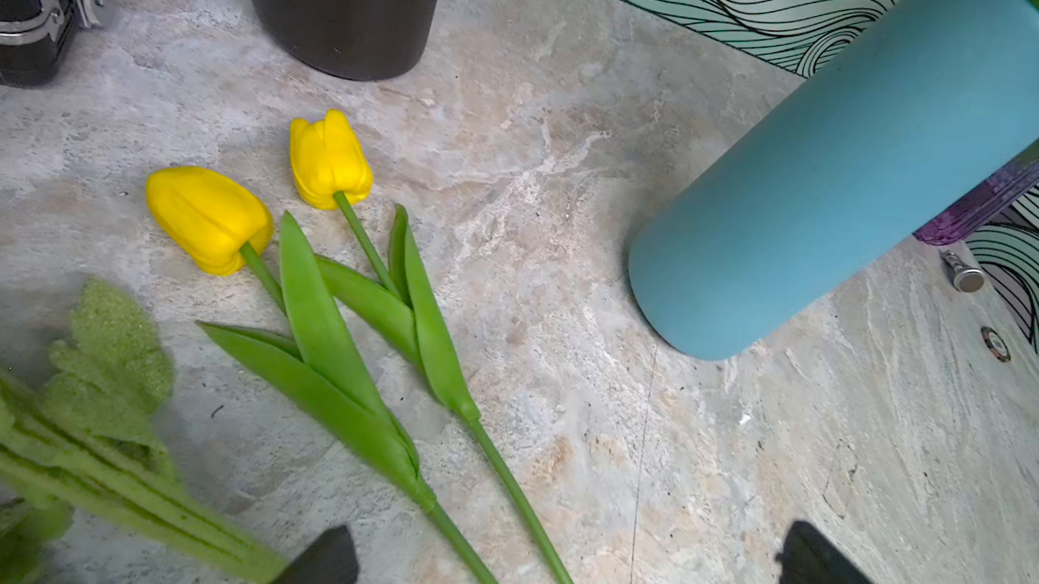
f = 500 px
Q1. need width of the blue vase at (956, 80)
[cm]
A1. Something like 8.2 centimeters.

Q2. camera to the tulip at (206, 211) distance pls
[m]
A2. I'd estimate 0.196 meters.

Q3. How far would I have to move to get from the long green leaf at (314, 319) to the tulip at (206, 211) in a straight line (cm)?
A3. About 5.8 centimeters, straight-line.

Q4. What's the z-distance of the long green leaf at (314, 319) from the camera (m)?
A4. I'd estimate 0.201 meters.

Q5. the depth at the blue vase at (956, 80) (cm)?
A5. Approximately 18.7 centimeters.

